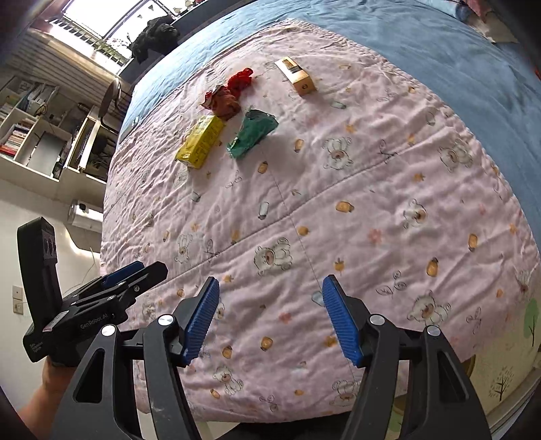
**Estimate the camera's range to point (387, 174). A rough figure will do.**
24 cm.

**What's the z-distance of point (213, 151) from the camera? A rough figure will do.**
41 cm.

**What's the z-distance of point (221, 138) from the camera? A rough figure will do.**
41 cm.

**If I'm looking through this camera, how far away is point (294, 283)? A rough figure will do.**
27 cm.

**Is point (189, 320) at less than 10 cm from the camera?**
Yes.

**Which one is more distant from the lens: point (273, 66) or point (213, 235)?**
Point (273, 66).

